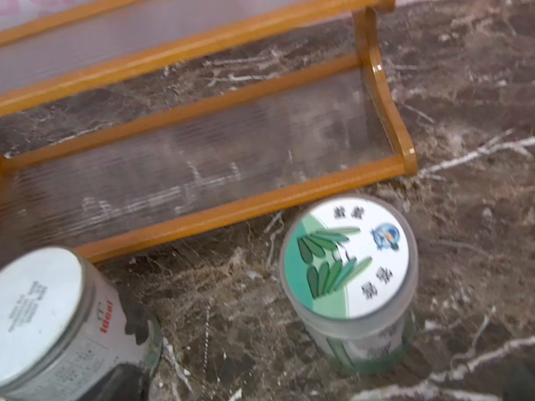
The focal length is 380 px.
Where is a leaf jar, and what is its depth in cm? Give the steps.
Position in the image: (347, 264)
Edges: (281, 284), (416, 284)
Apparent span = 416 - 281 = 135 px
Physical span: about 7.9 cm
Distance from the camera = focal length * physical span / apparent span = 380 * 7.9 / 135 = 22.2 cm
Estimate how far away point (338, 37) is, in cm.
55.0
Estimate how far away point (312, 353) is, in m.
0.28
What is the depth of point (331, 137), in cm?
41.8
